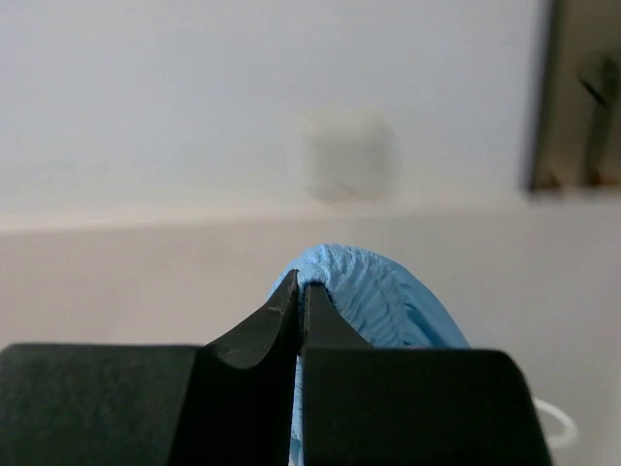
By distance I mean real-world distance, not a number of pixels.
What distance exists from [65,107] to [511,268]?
0.636m

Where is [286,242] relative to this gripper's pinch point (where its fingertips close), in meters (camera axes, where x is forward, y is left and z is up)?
(0.378, 0.039, 0.003)

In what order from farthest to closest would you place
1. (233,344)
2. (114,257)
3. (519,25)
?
(114,257) → (519,25) → (233,344)

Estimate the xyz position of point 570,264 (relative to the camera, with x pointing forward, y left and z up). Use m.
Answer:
(0.460, -0.306, -0.042)

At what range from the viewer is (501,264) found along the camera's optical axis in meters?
0.468

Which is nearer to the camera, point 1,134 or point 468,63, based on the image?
point 468,63

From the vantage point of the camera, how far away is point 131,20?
481mm

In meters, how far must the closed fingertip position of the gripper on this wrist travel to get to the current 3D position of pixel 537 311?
0.378

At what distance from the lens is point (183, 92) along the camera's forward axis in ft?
1.702

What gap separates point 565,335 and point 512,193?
9.35 inches

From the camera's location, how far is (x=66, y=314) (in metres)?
0.470

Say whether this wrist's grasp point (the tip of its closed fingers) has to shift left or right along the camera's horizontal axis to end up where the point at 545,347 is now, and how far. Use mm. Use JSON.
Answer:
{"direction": "right", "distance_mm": 246}

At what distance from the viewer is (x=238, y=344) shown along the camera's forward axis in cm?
7.8

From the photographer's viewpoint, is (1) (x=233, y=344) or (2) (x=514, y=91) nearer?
(1) (x=233, y=344)

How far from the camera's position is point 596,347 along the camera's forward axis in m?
0.399

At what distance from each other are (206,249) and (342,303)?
43.3 centimetres

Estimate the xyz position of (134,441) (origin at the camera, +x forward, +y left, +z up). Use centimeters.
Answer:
(2.9, 1.4, -1.6)

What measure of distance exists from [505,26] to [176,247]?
522mm

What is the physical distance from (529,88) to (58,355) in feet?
1.961

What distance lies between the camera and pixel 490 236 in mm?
504

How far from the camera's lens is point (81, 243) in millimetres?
555

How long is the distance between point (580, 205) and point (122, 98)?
0.663 m

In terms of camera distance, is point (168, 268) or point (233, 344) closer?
point (233, 344)

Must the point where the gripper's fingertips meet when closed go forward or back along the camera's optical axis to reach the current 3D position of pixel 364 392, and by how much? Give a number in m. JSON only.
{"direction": "back", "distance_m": 0.118}

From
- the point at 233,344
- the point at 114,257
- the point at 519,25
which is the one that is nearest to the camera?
the point at 233,344

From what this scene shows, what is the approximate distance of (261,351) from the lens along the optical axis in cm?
7.3

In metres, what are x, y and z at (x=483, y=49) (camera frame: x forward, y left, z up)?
(0.487, -0.212, 0.233)
